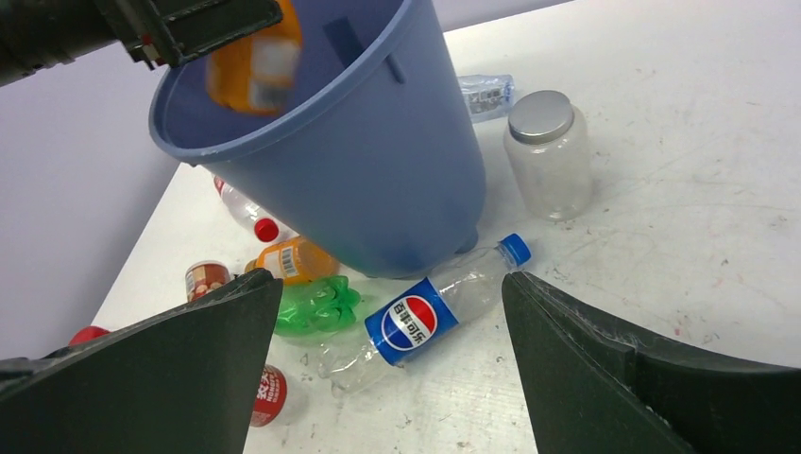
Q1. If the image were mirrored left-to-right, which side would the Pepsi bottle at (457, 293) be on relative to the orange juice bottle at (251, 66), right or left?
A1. Left.

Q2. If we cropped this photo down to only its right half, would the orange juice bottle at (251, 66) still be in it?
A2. No.

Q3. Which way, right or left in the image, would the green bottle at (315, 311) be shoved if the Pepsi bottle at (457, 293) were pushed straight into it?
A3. Left.

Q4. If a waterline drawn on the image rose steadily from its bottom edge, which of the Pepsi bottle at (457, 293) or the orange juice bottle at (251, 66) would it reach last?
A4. The orange juice bottle.

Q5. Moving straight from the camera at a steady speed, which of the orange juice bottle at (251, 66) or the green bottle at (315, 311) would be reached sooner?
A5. The orange juice bottle.

